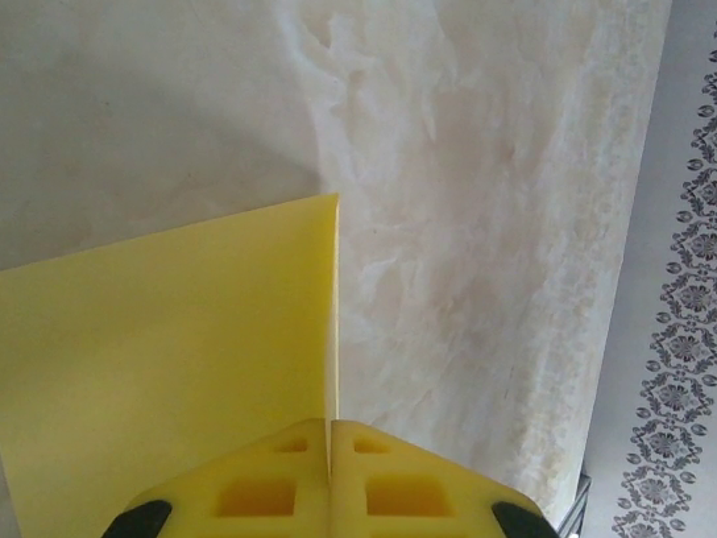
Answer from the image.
Taking pixel [46, 454] as the closer one, how much farther is pixel [514, 218]?
(a) 3.9 in
(b) 7.4 in

(b) 7.4 in

Taking pixel [103, 77] as the closer one, how much farther is pixel [508, 412]?
(a) 5.0 in
(b) 9.9 in

(b) 9.9 in

Taking pixel [61, 288] as the closer one, how much farther is pixel [396, 111]?
(a) 1.5 in
(b) 3.2 in
(c) 0.3 in
(d) 0.7 in

(b) 3.2 in

